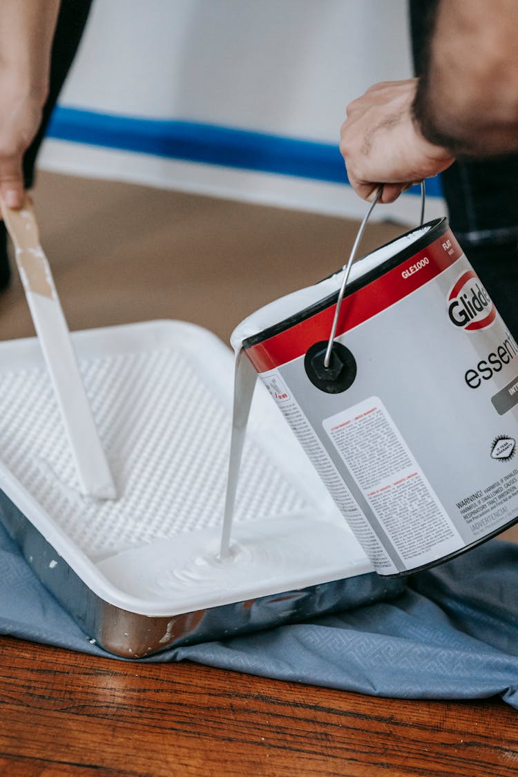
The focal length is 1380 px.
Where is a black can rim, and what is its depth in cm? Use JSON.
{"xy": [360, 283], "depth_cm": 93.5}
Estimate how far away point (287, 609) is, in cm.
107.7
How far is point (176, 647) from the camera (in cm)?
106.1
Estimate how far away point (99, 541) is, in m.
1.16
